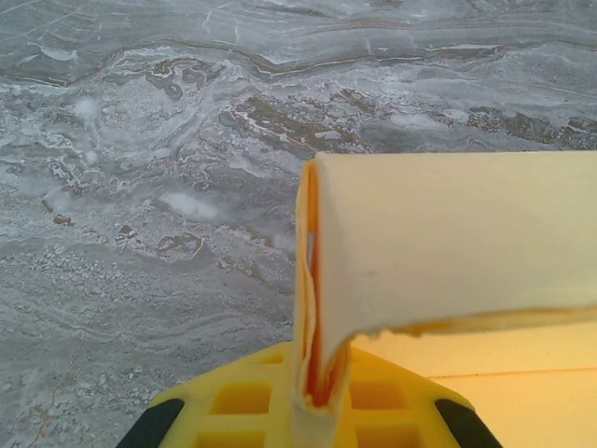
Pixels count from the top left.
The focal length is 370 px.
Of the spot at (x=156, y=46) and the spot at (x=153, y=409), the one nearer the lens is the spot at (x=153, y=409).
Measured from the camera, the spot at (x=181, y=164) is twenty-one centimetres away.
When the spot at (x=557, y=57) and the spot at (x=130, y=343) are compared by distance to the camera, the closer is the spot at (x=130, y=343).
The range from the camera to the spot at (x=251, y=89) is twenty-six centimetres.
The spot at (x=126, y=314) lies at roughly sixteen centimetres from the camera.
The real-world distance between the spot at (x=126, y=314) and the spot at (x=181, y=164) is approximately nine centimetres.
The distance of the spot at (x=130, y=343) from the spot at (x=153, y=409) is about eleven centimetres.
